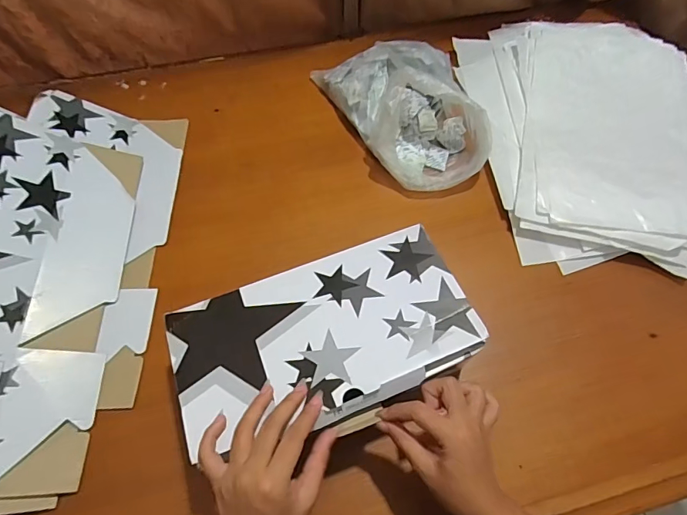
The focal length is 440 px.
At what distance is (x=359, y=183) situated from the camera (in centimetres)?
62.0

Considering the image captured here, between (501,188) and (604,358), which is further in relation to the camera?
(501,188)

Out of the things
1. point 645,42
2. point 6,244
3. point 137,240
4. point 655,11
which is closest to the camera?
point 6,244

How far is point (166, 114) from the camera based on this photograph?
66.3cm

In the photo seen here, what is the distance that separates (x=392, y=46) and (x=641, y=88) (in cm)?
37.8

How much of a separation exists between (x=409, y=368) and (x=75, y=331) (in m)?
0.382

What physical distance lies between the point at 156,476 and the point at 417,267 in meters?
0.342

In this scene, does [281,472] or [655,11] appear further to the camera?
[655,11]

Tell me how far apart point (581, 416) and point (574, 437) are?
0.086 ft

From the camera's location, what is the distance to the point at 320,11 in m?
0.701

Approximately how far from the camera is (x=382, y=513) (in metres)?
0.435

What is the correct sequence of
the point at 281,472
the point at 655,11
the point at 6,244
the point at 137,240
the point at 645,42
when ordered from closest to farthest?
the point at 281,472 → the point at 6,244 → the point at 137,240 → the point at 645,42 → the point at 655,11

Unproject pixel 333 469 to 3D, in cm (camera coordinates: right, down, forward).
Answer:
(-1.0, 22.2, 45.6)

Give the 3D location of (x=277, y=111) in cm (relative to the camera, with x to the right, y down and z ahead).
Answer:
(-10.2, -22.8, 68.3)

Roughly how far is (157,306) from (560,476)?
0.487 m

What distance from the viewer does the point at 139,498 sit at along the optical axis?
0.441 m

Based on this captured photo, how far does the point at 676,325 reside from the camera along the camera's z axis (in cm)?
51.8

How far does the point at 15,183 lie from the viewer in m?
0.519

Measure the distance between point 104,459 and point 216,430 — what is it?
19.2cm

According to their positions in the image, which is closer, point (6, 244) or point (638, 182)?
point (6, 244)

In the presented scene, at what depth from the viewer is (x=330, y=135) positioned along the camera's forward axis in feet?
2.166

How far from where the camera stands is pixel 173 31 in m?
0.700

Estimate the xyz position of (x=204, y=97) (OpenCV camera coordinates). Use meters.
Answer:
(-0.217, -0.251, 0.690)
